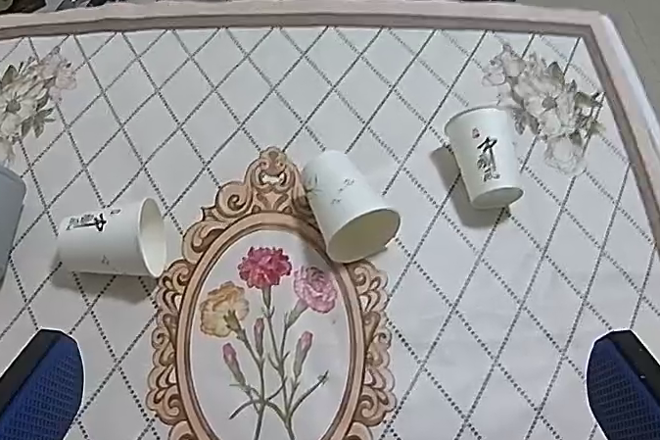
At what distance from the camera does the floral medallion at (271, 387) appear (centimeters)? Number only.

48.8

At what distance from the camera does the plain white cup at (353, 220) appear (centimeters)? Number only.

51.0

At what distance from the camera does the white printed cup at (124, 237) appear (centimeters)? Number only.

49.3

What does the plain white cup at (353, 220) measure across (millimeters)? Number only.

58

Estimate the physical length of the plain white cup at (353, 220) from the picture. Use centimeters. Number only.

10.2

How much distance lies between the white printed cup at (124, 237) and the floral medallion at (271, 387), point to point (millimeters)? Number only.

179

